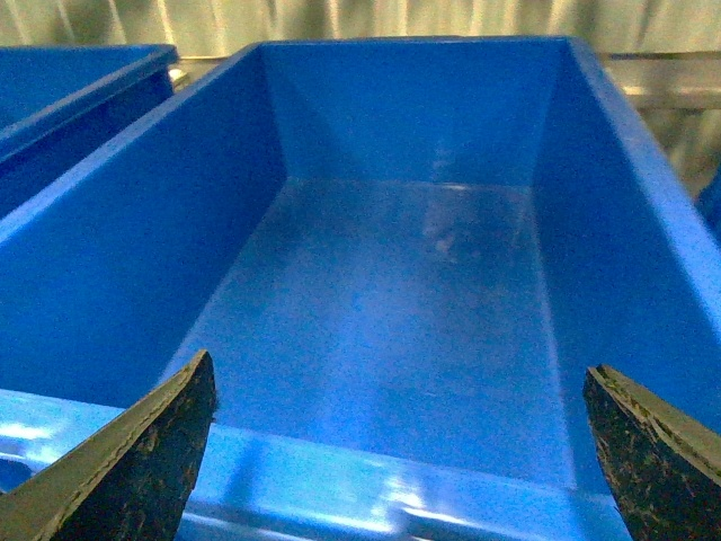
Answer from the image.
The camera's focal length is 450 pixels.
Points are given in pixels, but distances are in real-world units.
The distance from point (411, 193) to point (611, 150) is 29.4 cm.
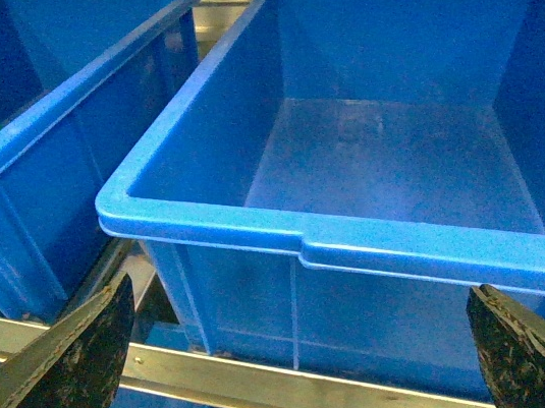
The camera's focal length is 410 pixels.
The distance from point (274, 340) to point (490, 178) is 35.4 cm.
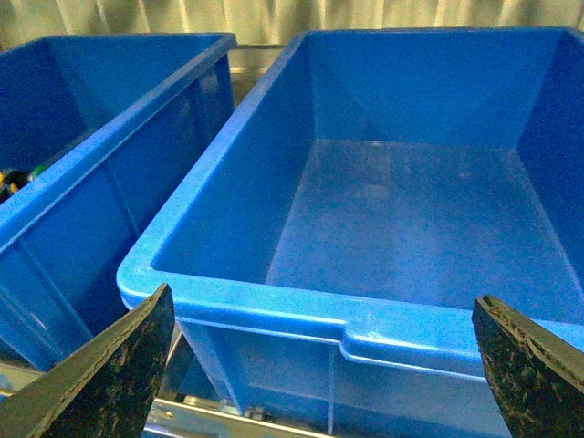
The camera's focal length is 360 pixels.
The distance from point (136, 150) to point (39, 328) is 17.2 cm.
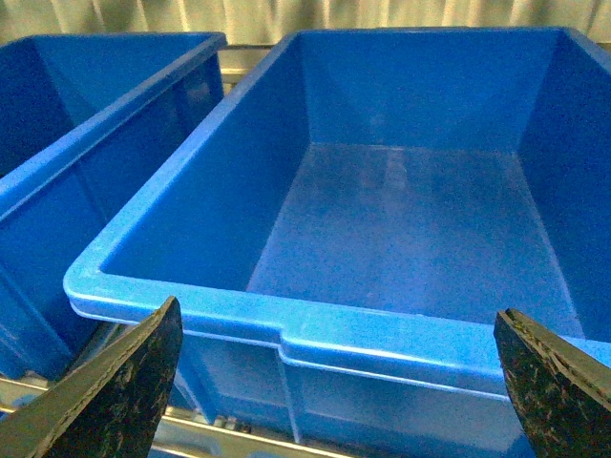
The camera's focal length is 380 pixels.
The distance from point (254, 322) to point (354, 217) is 34.7 cm.
